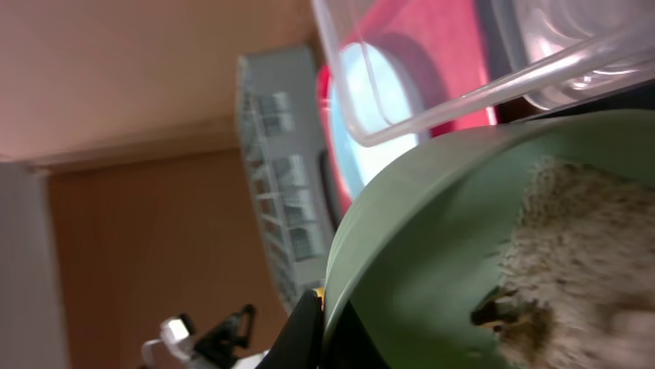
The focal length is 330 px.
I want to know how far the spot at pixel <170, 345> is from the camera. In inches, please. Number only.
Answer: 20.8
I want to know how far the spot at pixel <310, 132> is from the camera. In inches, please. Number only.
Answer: 19.4
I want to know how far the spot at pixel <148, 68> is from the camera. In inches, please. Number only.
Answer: 25.8
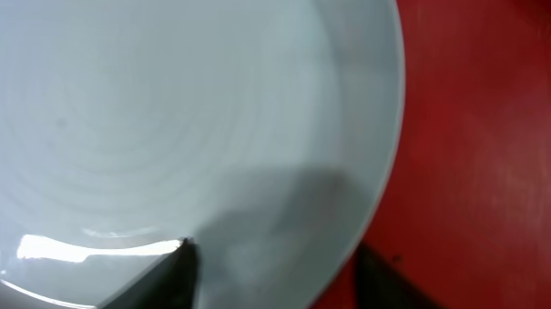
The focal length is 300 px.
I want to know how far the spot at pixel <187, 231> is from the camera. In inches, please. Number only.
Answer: 3.9
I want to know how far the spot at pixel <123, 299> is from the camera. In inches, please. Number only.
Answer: 2.4
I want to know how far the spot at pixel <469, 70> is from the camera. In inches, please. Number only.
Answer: 4.4
